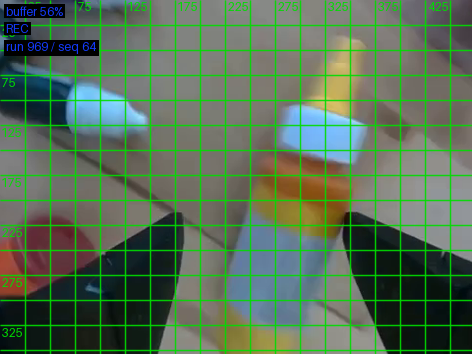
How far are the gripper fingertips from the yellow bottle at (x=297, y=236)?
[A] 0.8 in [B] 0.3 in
B
